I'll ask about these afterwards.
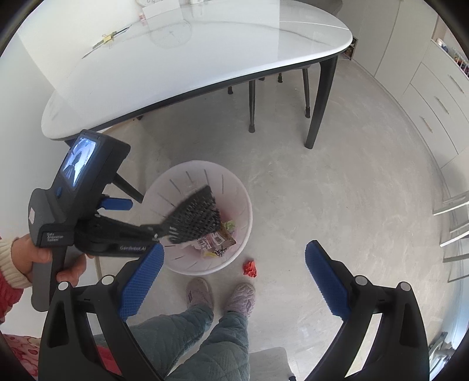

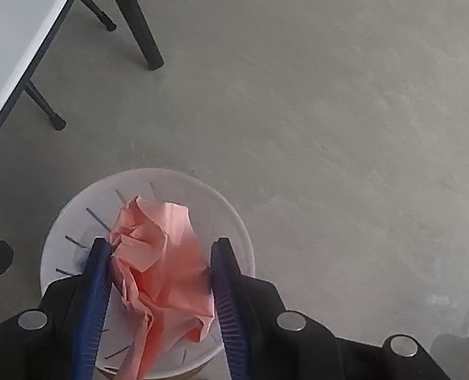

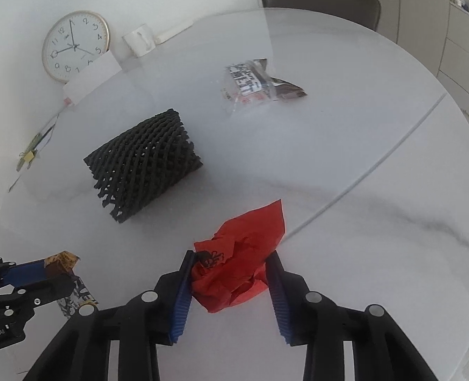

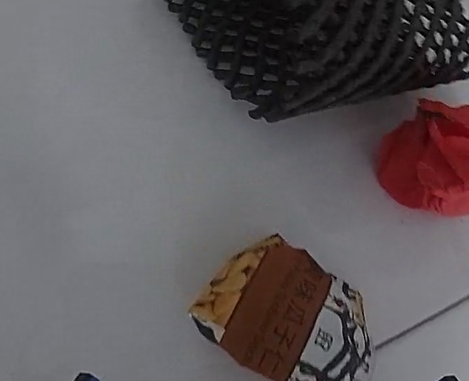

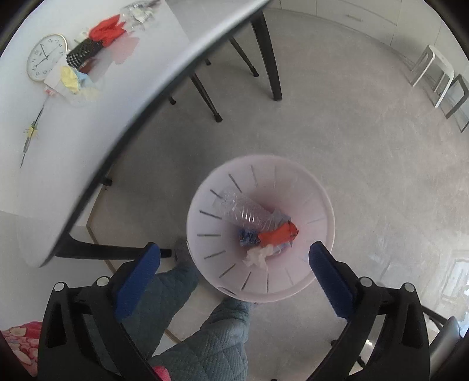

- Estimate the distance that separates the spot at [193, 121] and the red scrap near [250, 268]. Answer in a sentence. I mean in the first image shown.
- The 3D distance between the spot at [193, 121] and the red scrap near [250, 268] comes to 96.7 cm.
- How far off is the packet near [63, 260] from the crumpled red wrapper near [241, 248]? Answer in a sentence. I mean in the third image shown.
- The direct distance between the crumpled red wrapper near [241, 248] and the packet near [63, 260] works out to 14.5 cm.
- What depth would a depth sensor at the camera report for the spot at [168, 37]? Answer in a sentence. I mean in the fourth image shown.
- The camera sees the spot at [168, 37] at a depth of 17.2 cm.
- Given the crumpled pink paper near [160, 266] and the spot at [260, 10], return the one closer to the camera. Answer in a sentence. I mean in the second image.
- Of the crumpled pink paper near [160, 266] and the spot at [260, 10], the lower depth value goes to the crumpled pink paper near [160, 266].
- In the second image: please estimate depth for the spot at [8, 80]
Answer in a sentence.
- The spot at [8, 80] lies at roughly 23.8 cm from the camera.
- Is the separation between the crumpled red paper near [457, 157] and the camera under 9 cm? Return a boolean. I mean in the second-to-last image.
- False
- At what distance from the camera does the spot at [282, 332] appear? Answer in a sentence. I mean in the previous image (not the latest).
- From where the picture was taken, the spot at [282, 332] is about 13.1 cm away.
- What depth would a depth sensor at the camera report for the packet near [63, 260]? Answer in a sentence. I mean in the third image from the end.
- The estimated depth of the packet near [63, 260] from the camera is 12.6 cm.
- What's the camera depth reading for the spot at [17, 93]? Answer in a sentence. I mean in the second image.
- The range from the camera to the spot at [17, 93] is 24.9 cm.
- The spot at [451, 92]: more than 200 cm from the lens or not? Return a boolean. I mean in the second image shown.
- False
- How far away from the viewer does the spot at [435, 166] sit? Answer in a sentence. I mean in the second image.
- The spot at [435, 166] lies at roughly 101.1 cm from the camera.
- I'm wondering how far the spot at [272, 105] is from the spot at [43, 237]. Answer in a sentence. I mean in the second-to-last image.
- The actual distance between the spot at [43, 237] and the spot at [272, 105] is close to 9.0 cm.
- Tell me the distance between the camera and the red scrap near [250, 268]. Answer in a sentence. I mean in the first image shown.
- From where the picture was taken, the red scrap near [250, 268] is about 74.4 cm away.
